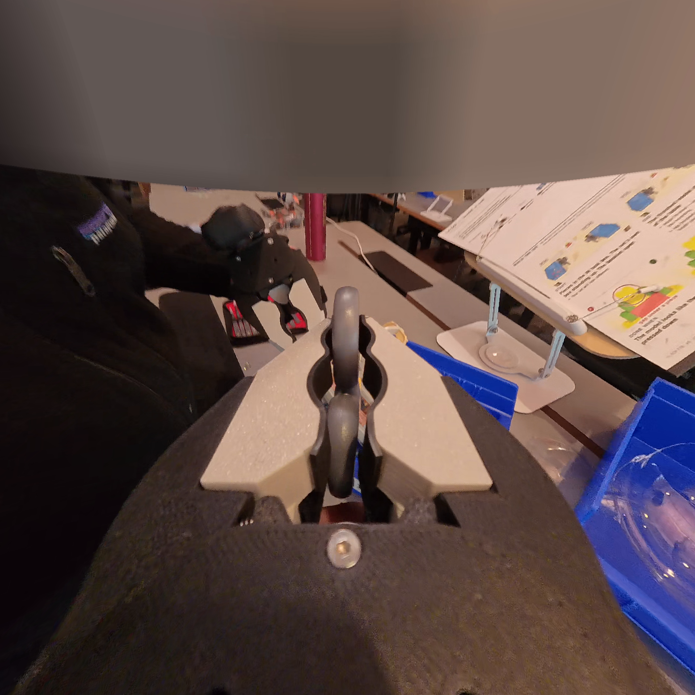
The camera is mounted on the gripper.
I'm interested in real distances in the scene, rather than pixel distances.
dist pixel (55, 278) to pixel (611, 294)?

22.4 inches

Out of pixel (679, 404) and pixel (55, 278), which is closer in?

pixel (55, 278)

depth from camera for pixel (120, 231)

10.1 inches

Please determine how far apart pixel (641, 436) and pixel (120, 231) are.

28.3 inches

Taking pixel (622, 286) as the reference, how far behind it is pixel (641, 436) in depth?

2.9 inches

